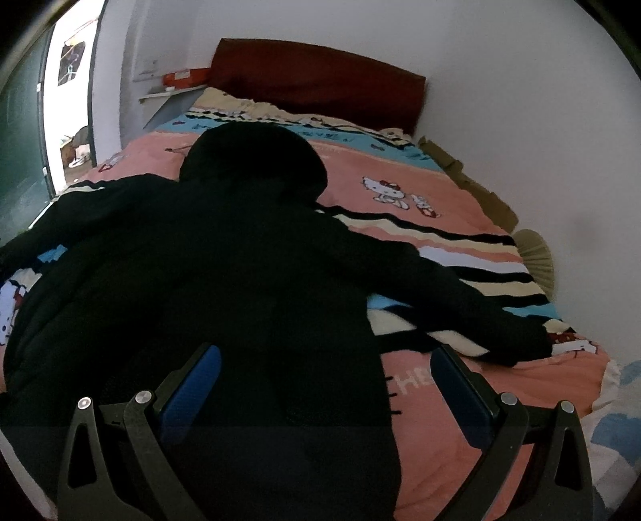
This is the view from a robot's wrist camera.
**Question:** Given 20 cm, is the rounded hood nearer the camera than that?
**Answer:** No

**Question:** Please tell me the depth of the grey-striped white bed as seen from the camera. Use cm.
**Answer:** No grey-striped white bed in view, so I can't say.

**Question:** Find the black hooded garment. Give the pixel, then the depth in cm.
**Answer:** [224, 281], 29.4 cm

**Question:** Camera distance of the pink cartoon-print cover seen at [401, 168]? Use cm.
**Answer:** It's 99.0 cm away.

